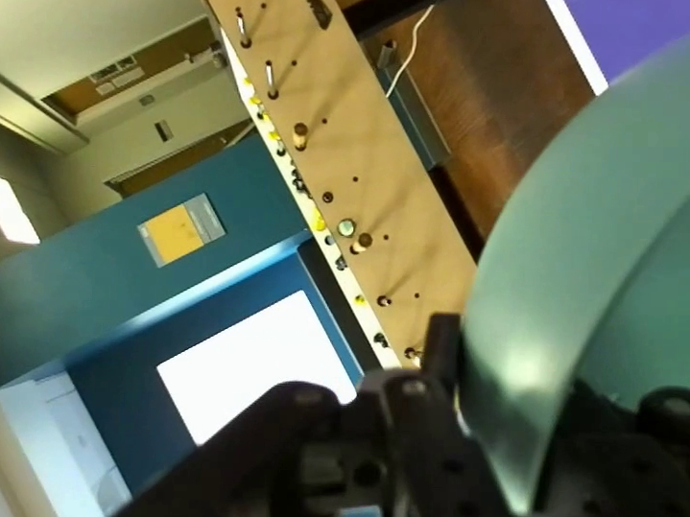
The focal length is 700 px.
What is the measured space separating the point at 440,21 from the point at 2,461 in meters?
2.781

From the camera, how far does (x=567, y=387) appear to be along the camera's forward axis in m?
0.110

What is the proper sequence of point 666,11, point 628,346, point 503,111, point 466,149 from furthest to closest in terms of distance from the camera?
point 466,149 → point 503,111 → point 666,11 → point 628,346

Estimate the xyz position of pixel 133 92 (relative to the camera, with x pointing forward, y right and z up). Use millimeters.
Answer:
(6218, -1862, 1462)

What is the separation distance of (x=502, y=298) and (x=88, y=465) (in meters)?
4.041

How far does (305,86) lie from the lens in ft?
6.783

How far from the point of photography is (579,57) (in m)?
0.493

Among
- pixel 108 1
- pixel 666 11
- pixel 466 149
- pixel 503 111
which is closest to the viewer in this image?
pixel 666 11

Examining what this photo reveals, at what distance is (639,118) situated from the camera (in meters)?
0.120

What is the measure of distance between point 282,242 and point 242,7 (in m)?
1.872

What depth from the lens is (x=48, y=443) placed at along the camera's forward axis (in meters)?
3.471

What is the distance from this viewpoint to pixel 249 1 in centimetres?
202.8

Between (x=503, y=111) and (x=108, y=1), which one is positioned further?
(x=108, y=1)

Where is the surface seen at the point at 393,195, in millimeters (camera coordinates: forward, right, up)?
(2100, 145, 187)

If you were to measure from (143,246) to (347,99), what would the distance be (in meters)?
1.892

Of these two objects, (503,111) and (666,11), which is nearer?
(666,11)

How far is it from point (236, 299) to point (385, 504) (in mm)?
4213

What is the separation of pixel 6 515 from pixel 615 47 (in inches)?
127.06

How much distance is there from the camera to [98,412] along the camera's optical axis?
4.177 metres

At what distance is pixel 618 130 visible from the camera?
0.122 m

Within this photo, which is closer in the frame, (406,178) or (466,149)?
(406,178)

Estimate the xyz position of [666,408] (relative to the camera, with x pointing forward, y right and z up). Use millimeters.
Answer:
(120, 55, -26)

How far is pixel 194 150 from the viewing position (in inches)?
249.77
